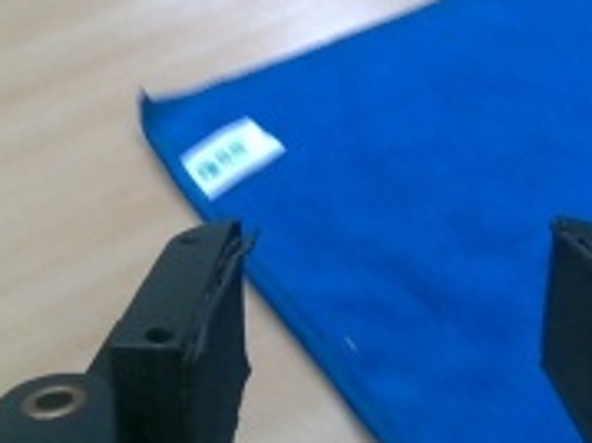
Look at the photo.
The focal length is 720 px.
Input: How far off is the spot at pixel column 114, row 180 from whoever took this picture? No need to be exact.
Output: Approx. 27 cm.
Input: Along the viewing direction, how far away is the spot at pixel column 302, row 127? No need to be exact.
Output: Approx. 28 cm.
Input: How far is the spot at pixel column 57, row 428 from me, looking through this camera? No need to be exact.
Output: Approx. 6 cm.
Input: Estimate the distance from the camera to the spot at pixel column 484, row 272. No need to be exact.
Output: Approx. 23 cm.
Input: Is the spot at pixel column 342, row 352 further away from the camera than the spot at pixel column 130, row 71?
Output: No.
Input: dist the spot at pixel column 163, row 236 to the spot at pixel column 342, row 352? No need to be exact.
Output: Approx. 8 cm.
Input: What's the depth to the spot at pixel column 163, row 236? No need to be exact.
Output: Approx. 25 cm.
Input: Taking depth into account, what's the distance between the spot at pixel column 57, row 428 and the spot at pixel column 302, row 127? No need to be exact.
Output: Approx. 22 cm.
